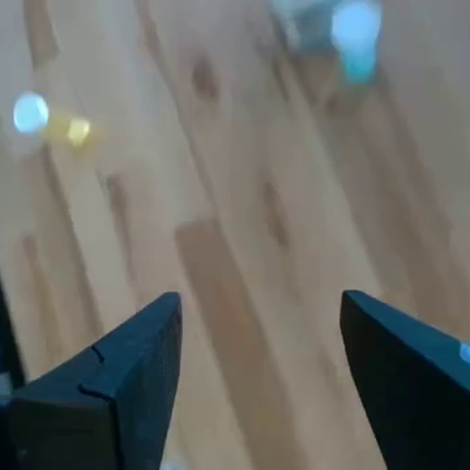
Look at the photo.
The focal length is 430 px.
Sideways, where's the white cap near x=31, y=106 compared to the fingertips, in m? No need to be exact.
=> left by 0.15
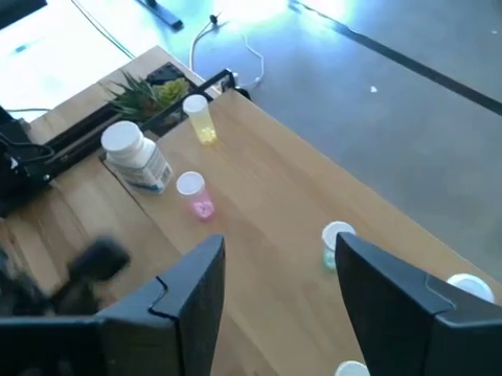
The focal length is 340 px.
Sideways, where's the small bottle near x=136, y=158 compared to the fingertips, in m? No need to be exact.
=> left by 0.13
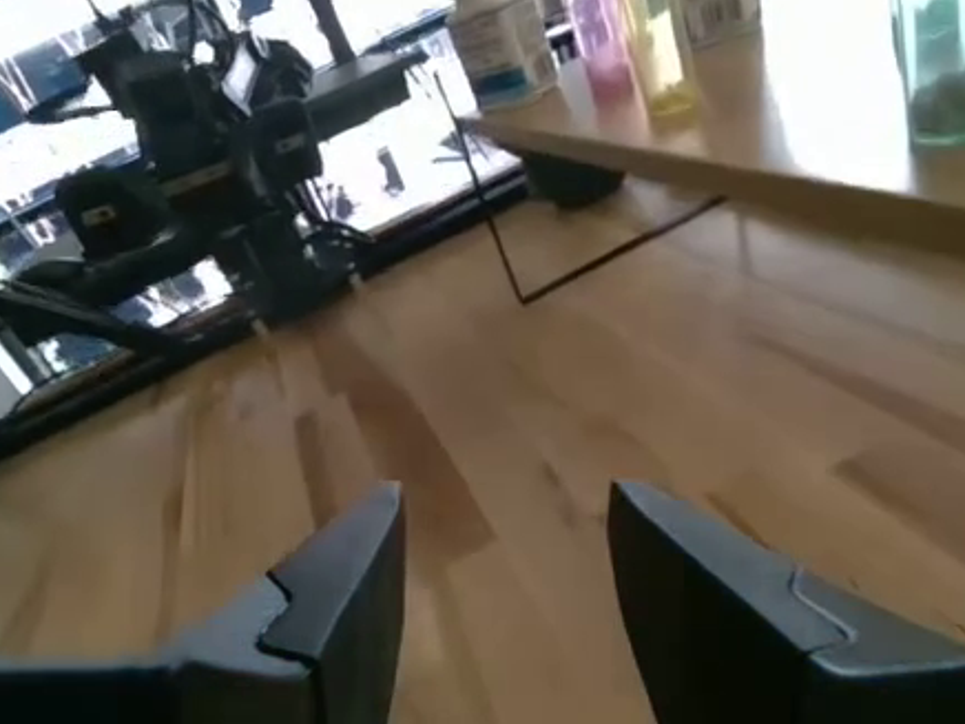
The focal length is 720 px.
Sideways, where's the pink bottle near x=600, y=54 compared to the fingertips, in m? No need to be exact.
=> right by 0.07
